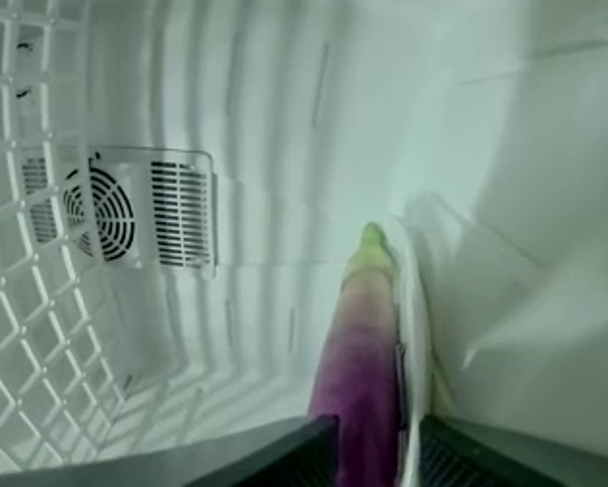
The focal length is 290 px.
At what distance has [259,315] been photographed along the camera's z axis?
271 millimetres

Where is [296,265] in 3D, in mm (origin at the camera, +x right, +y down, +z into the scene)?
(-7, 18, 247)

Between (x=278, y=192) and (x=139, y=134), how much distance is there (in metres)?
0.116

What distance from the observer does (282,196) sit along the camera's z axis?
0.225 m

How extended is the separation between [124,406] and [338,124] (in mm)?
324

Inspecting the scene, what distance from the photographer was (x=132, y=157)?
22.0cm

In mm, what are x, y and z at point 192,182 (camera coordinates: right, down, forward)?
(-86, -47, 228)

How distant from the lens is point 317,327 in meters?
0.269

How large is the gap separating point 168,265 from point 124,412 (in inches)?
6.15

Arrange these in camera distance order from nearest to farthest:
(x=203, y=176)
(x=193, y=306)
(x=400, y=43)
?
(x=400, y=43) → (x=203, y=176) → (x=193, y=306)

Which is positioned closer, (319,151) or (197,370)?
(319,151)

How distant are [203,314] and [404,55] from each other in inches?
10.62

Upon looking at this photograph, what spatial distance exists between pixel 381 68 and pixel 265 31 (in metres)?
0.080

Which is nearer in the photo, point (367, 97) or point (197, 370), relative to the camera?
point (367, 97)

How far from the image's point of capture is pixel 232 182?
22.5cm

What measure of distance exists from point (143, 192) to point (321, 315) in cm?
18.2

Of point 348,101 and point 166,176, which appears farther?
point 166,176

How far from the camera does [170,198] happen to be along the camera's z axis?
23.4cm

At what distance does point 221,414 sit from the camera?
26.6 cm

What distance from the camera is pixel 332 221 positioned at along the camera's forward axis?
22.7cm

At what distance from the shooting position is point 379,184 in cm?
21.0

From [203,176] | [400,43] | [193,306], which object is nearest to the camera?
[400,43]

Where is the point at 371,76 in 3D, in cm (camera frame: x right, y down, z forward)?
(4.0, -11.3, 18.1)
